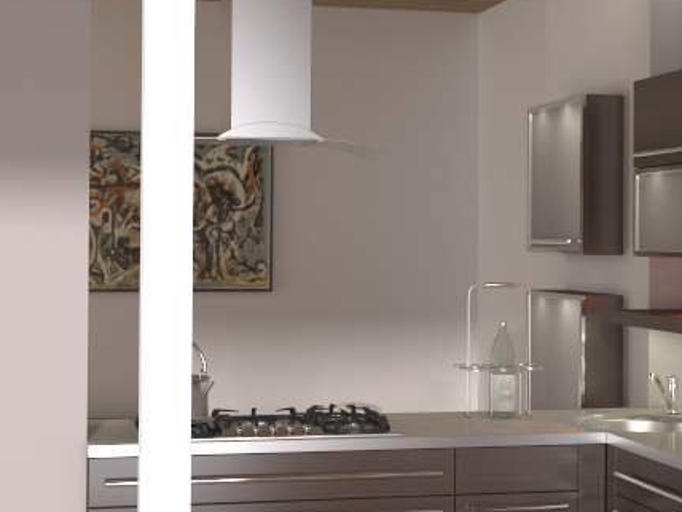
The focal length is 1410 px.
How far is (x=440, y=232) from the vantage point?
24.4ft

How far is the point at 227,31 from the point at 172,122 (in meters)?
3.67

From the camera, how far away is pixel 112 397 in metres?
7.07

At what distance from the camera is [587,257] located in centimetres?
563

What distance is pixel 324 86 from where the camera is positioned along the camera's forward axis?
728 cm

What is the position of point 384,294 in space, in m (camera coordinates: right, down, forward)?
(0.23, 0.20, 7.37)

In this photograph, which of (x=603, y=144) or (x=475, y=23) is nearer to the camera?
(x=603, y=144)

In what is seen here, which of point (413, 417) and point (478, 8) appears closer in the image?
point (413, 417)

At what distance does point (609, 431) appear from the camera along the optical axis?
4.43m

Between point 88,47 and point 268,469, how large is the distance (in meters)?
1.35

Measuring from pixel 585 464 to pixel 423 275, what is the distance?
3.08 meters

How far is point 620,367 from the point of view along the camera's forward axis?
529 centimetres

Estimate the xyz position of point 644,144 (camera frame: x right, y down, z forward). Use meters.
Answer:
(1.02, -0.37, 4.72)

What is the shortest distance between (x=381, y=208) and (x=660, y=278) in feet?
8.18

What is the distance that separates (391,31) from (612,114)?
7.59 ft

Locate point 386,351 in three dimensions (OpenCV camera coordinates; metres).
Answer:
(0.24, 0.50, 7.38)

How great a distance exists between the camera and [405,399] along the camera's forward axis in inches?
291

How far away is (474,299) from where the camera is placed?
294 inches

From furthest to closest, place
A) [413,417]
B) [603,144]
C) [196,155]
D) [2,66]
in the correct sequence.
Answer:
[196,155]
[603,144]
[413,417]
[2,66]

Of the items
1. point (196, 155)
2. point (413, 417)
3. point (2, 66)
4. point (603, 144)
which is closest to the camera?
point (2, 66)

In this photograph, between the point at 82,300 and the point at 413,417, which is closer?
the point at 82,300

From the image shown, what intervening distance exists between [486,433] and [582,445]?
0.30 m

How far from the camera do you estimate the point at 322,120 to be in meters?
7.29
